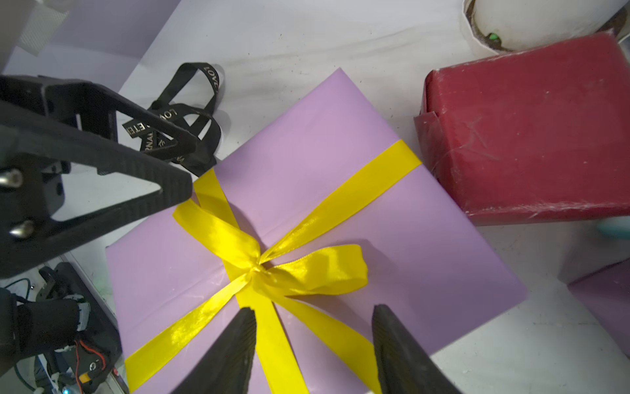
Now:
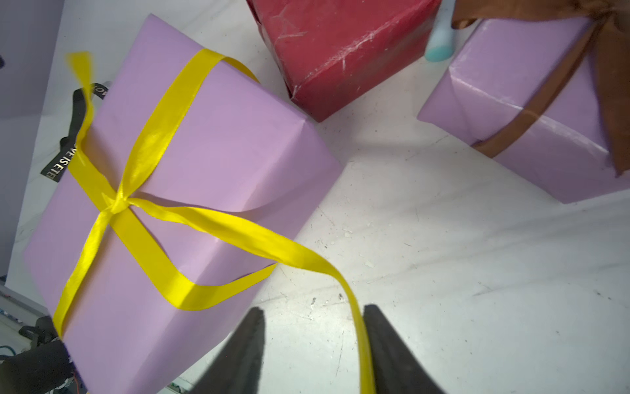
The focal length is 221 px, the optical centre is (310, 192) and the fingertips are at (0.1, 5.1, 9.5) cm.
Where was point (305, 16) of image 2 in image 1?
[503, 142]
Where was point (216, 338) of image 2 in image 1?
out of view
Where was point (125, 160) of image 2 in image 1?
[269, 229]
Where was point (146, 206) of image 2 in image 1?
[310, 313]
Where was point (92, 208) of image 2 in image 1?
[211, 257]
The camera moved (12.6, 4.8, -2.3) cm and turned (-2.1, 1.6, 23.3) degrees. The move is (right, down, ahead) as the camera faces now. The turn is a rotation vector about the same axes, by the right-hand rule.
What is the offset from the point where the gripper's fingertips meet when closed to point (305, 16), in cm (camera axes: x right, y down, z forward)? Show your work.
Same point in image 1: (503, 142)
Lens distortion: small
Without the rotation = (503, 142) rotated by (2.1, -1.6, -23.3) degrees = (459, 64)
Disparity in x = 459 - 305 = 154 px
Pixels from centre = 459 - 310 = 149 px
Depth = (focal length * move right - pixels from centre * move ahead) / disparity = (221 * 12.6 - 149 * (-2.3)) / 154 = (2784.6 - (-342.7)) / 154 = 3127.3 / 154 = 20.3 cm
Right of the camera: about -0.5 cm
Down from the camera: about -15.1 cm
Offset = (right, down, depth) - fingertips = (-0.5, -15.1, 20.3) - (0.1, 5.1, 9.5) = (-0.6, -20.2, 10.8) cm
Between the fingers? no
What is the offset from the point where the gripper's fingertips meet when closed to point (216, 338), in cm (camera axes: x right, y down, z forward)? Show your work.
Same point in image 1: out of view, so can't triangulate
Estimated depth: about 22.1 cm
Right of the camera: about -9.5 cm
Down from the camera: about 13.6 cm
Offset = (right, down, depth) - fingertips = (-9.5, 13.6, 22.1) - (0.1, 5.1, 9.5) = (-9.6, 8.5, 12.6) cm
Between the fingers? no
